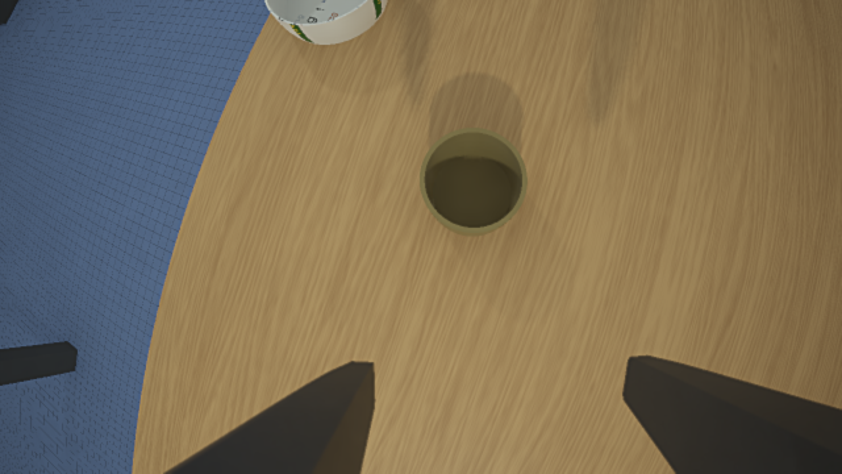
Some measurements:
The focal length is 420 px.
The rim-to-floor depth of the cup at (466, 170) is 38 mm.
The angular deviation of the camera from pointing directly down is 8°.
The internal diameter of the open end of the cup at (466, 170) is 52 mm.
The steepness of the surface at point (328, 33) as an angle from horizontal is 84°.
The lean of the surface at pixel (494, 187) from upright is 90°.
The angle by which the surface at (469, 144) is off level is 87°.
